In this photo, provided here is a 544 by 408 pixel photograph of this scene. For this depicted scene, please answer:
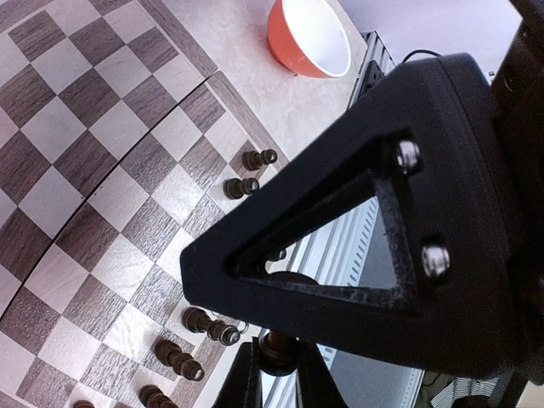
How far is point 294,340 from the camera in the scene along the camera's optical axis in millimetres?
86

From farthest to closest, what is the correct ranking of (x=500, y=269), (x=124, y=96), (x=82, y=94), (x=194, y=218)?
(x=194, y=218)
(x=124, y=96)
(x=82, y=94)
(x=500, y=269)

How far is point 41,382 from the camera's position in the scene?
0.113 metres

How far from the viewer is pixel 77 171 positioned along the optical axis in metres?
0.147

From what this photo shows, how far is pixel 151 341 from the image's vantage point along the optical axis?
0.553ft

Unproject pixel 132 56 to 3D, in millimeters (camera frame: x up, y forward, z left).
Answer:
(101, 173, 96)

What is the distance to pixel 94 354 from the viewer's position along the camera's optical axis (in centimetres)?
14.1

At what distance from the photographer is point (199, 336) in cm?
19.4

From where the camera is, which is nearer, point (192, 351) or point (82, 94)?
point (82, 94)

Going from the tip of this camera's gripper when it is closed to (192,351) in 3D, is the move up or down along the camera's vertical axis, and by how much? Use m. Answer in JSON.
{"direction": "down", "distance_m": 0.052}

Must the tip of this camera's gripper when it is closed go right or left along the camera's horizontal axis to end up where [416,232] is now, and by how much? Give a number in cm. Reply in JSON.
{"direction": "right", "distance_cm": 2.5}

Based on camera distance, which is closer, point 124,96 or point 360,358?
point 124,96

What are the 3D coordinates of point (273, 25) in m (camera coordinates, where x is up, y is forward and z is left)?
(0.178, 0.263, 0.000)

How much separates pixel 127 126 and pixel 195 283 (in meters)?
0.139

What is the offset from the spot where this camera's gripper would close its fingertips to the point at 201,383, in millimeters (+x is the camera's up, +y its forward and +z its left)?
(-81, 96, 54)

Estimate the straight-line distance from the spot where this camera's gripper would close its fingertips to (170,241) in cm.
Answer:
11.8

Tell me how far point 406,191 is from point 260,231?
32 millimetres

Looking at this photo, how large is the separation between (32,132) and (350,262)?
0.358 metres

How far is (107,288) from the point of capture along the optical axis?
0.154m

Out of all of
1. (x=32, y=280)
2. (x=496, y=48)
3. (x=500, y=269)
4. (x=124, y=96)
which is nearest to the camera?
(x=500, y=269)

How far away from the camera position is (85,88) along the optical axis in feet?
0.493

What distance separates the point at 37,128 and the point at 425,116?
0.182 meters

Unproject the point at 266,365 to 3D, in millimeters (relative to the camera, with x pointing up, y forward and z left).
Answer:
(-48, 82, 2)

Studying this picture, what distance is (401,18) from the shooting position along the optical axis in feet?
1.632

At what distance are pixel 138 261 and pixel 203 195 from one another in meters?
0.065

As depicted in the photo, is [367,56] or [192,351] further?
[367,56]

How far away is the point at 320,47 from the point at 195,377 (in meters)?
0.359
